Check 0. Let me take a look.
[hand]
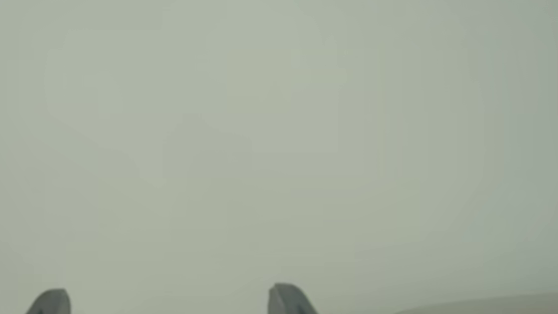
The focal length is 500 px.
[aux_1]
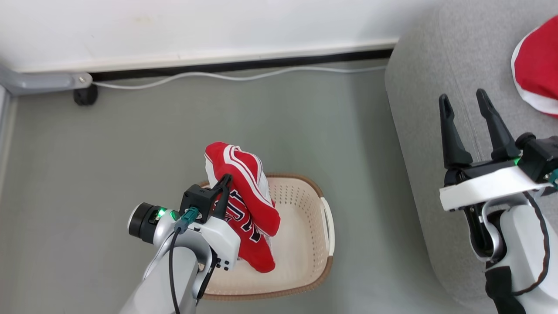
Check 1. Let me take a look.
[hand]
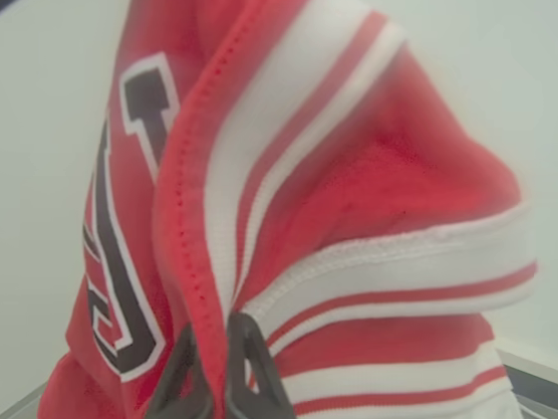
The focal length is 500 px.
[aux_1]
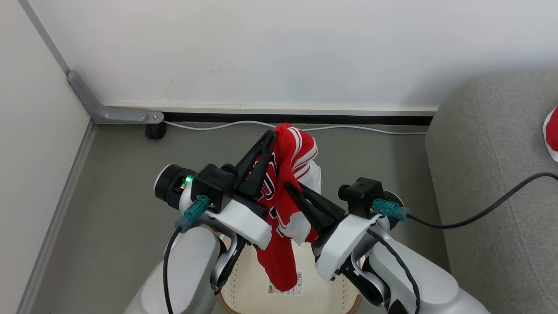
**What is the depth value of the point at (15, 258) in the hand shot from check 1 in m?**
0.641

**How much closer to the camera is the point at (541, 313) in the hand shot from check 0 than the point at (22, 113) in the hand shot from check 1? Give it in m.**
0.193

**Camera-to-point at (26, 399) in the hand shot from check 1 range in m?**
0.684

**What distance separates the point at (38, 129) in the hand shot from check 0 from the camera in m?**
0.521

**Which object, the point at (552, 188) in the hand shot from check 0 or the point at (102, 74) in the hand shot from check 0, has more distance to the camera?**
point at (552, 188) in the hand shot from check 0

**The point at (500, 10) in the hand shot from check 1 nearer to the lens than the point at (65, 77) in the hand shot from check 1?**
yes

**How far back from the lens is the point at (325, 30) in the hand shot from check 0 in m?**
0.530

